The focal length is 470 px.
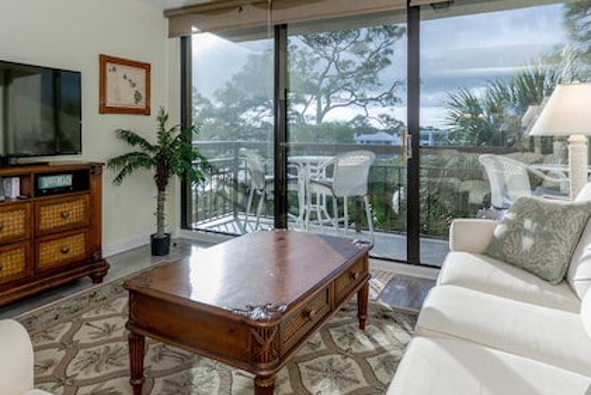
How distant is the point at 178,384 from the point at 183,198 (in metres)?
3.26

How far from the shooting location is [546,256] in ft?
7.72

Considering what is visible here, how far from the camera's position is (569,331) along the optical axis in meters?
1.75

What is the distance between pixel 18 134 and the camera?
322 centimetres

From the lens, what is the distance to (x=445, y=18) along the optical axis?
381 cm

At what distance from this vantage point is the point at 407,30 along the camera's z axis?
3.93 meters

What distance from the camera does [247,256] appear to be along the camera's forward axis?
2441mm

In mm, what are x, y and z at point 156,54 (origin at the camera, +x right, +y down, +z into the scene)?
(-1463, -1501, 4815)

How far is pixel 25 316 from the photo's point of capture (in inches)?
109

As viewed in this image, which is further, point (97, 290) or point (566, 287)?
point (97, 290)

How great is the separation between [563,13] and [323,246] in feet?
8.12

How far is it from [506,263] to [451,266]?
31cm

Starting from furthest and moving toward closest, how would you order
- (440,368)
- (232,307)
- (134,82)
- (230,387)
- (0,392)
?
(134,82) → (230,387) → (232,307) → (440,368) → (0,392)

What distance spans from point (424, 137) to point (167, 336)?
281 cm

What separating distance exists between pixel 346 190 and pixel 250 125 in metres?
1.20

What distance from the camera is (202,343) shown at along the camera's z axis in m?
1.78

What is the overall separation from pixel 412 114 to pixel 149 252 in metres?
2.74

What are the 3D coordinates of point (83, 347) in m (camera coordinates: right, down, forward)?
(-1.14, 0.81, 2.40)

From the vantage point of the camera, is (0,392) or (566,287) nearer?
(0,392)

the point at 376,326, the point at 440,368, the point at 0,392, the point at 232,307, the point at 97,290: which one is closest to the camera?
the point at 0,392

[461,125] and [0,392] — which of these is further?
[461,125]

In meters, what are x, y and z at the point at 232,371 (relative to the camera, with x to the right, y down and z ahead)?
(-0.31, 0.85, 2.25)

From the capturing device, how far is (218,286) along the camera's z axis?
1.96 metres
